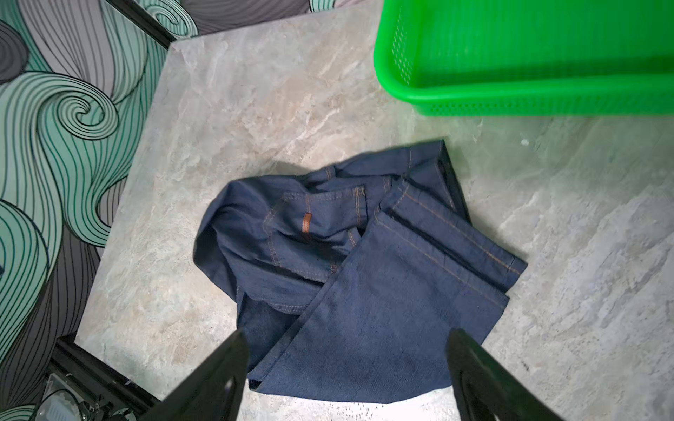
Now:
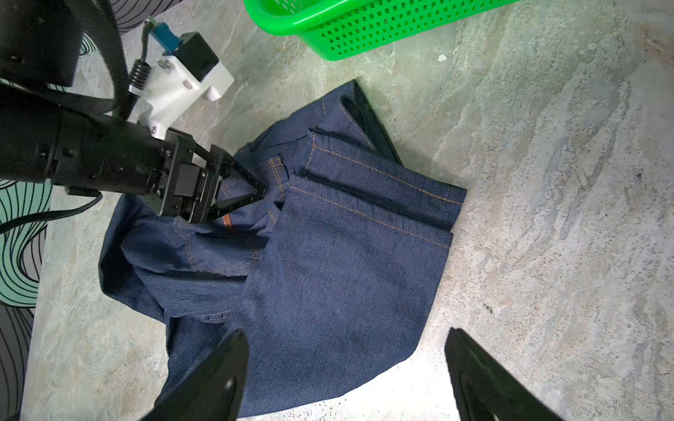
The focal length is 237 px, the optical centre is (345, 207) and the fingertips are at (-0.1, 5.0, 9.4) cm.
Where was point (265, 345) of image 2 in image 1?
[332, 345]
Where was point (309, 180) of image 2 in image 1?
[395, 221]
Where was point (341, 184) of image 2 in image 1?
[420, 230]
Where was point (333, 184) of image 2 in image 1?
[413, 228]
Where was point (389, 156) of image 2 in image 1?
[463, 215]
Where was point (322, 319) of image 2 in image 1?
[382, 336]
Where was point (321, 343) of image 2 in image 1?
[378, 356]
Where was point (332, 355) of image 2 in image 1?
[387, 368]
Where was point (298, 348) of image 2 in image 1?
[359, 355]
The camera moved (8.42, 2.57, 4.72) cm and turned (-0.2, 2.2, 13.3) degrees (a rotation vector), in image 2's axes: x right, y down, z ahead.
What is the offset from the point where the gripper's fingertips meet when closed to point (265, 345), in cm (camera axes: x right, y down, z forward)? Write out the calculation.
Match in image 1: (332, 345)
Lens distortion: small
Corrected for the turn = (332, 345) rotated by (0.2, -2.2, -13.3) degrees = (355, 344)
Parallax in x = 355 - 265 = 90 px
Pixels from centre = 355 - 345 = 10 px
Depth = (focal length · move right - pixels from centre · move ahead) / parallax = (237 · 8.42 - 10 · 4.72) / 90 = (1995.54 - 47.2) / 90 = 1948.34 / 90 = 21.6 cm
Right of the camera ≈ -7.4 cm
Down from the camera ≈ 11.8 cm
Offset = (right, down, depth) - fingertips = (-7.4, 11.8, 21.6) - (-0.1, 5.0, 9.4) = (-7.3, 6.8, 12.2) cm
Between the fingers? no
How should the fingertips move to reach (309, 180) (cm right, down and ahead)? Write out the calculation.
Match in image 1: (395, 221)
Lens distortion: small
Corrected for the turn = (395, 221) rotated by (0.2, -2.2, -13.3) degrees = (387, 209)
Parallax in x = 387 - 309 = 78 px
Pixels from centre = 387 - 345 = 42 px
Depth = (focal length · move right - pixels from centre · move ahead) / parallax = (237 · 8.42 - 42 · 4.72) / 78 = (1995.54 - 198.24) / 78 = 1797.3 / 78 = 23.0 cm
Right of the camera ≈ -3.5 cm
Down from the camera ≈ -2.4 cm
Offset = (right, down, depth) - fingertips = (-3.5, -2.4, 23.0) - (-0.1, 5.0, 9.4) = (-3.4, -7.4, 13.6) cm
Between the fingers? no
